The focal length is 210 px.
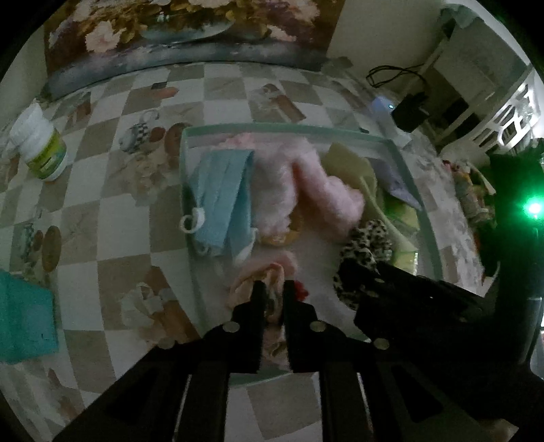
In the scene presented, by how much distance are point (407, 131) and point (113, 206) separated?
18.86 inches

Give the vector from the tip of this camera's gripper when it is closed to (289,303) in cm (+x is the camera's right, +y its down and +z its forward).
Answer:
(0.9, 0.0, -3.0)

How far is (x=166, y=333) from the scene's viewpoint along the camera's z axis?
0.151 meters

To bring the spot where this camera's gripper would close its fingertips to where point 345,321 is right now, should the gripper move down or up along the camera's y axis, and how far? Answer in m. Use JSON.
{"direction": "down", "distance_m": 0.055}

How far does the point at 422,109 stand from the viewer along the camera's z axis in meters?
0.245

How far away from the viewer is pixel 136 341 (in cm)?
14.0

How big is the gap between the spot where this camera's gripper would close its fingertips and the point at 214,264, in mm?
68

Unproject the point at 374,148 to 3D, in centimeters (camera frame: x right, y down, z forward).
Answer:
(16.3, -13.4, 27.9)

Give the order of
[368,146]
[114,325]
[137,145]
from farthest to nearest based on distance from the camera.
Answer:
[368,146]
[137,145]
[114,325]

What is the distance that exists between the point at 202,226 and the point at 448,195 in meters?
0.496

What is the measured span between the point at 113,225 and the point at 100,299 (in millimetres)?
74

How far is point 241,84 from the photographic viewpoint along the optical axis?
26.6 cm

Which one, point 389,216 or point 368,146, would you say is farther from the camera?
point 368,146

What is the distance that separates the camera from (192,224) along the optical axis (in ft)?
0.462

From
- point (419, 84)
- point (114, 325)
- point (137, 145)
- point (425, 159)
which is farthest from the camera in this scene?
point (419, 84)

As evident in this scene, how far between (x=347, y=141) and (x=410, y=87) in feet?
1.689

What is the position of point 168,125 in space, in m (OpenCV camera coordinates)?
(-0.129, -0.135, 0.214)

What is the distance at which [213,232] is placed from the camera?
14.2 cm

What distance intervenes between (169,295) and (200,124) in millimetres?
200

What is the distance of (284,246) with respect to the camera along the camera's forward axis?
19.6 centimetres

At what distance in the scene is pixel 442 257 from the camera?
0.872 feet

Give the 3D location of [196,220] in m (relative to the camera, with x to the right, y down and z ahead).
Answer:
(-0.052, -0.009, 0.139)

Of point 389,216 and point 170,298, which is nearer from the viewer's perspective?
point 170,298

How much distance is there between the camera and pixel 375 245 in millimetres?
184

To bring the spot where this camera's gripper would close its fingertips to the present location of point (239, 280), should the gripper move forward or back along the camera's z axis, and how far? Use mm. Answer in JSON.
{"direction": "forward", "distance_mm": 20}

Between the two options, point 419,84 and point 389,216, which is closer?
point 389,216

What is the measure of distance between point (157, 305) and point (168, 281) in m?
0.025
